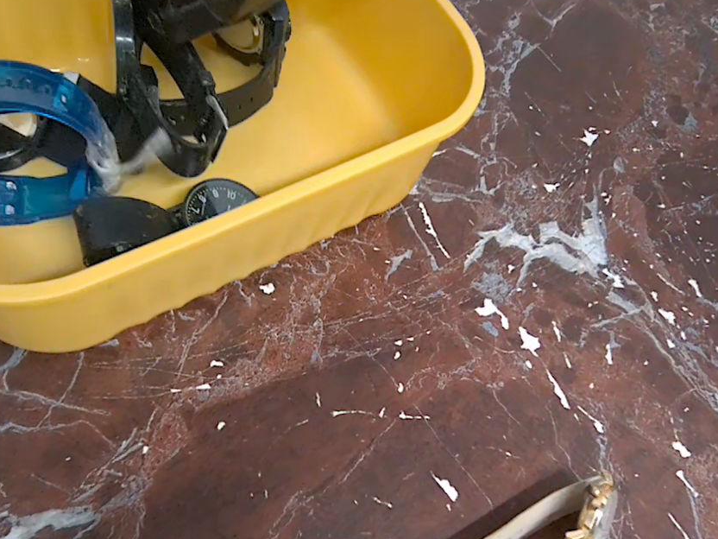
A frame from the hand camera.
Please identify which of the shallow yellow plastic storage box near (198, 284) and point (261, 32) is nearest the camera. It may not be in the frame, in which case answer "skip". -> The shallow yellow plastic storage box near (198, 284).
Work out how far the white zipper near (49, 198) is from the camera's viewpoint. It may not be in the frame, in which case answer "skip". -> skip
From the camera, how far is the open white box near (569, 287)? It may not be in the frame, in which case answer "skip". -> skip
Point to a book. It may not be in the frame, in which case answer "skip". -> skip
